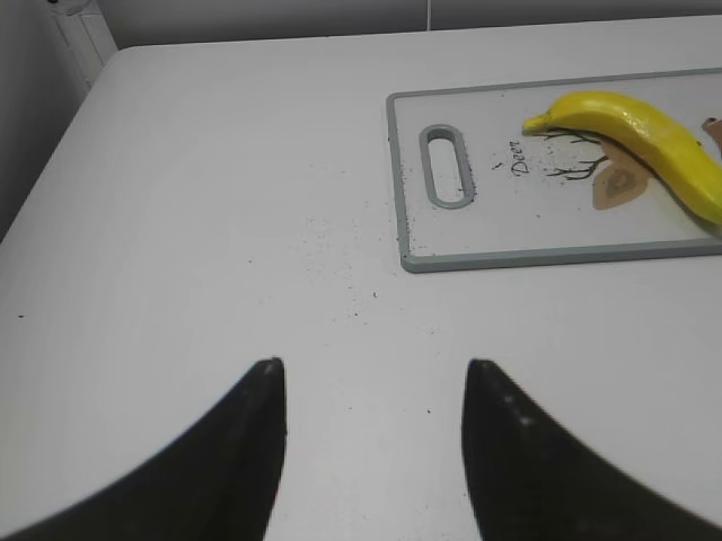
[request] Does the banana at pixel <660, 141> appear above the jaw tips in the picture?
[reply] yes
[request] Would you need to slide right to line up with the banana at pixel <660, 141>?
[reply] yes
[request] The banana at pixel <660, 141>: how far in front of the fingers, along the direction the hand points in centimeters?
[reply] 35.5 cm
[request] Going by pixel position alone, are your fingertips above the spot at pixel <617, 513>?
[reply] yes
